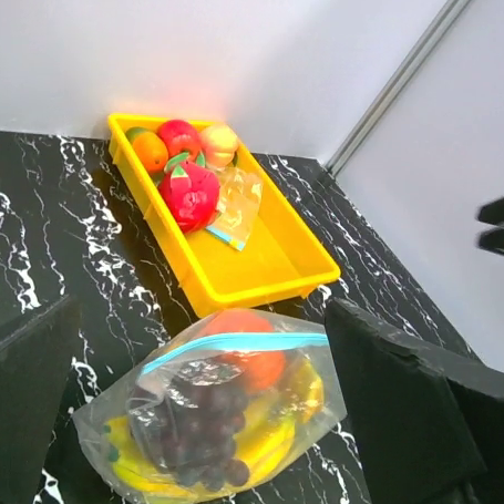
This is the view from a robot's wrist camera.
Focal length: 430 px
The off-center distance of the blue zipper from the gripper centerline is fifty-eight millimetres right.
The distance between the lens and the blue zipper is three hundred twenty-one millimetres.
